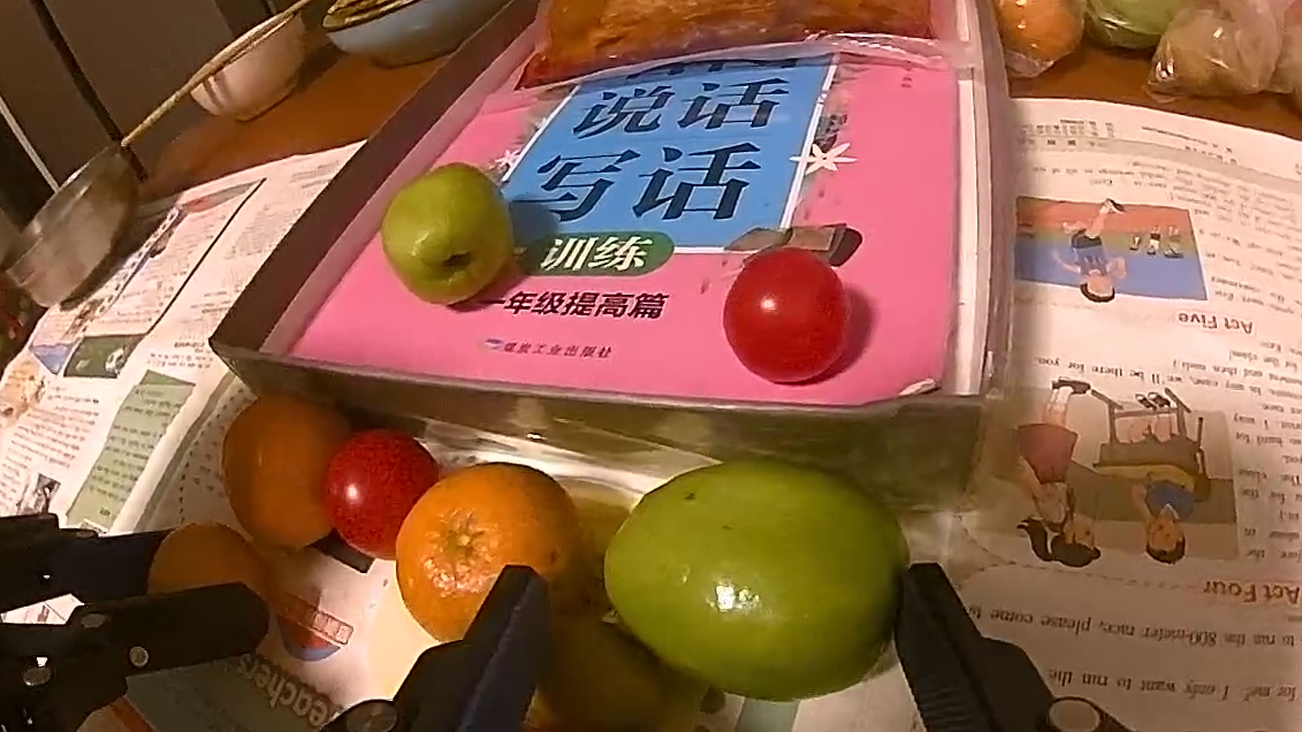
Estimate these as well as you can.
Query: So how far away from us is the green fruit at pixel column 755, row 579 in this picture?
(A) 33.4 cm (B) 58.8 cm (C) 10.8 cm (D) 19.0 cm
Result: (C)
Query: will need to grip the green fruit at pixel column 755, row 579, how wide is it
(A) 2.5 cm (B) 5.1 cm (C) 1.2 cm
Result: (B)
